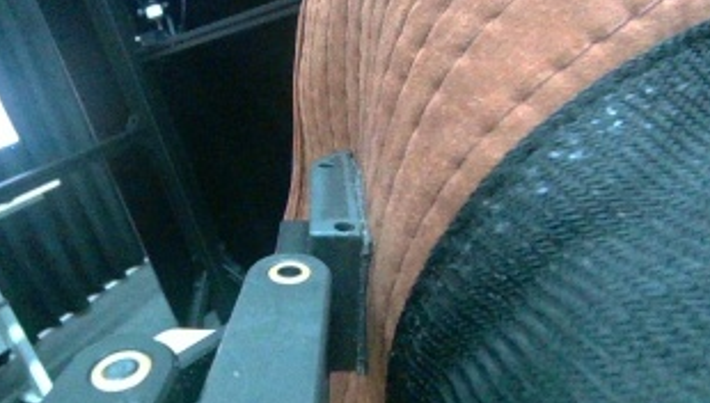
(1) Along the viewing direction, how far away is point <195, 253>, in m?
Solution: I'd say 1.468 m.
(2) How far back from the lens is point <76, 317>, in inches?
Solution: Its depth is about 85.3 in.
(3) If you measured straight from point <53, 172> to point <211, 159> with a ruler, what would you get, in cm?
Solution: 45.5 cm or so.
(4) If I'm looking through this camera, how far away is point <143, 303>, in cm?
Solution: I'd say 210.9 cm.
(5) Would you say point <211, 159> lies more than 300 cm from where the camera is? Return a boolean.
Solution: false
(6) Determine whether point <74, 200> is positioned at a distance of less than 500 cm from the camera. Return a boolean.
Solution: true
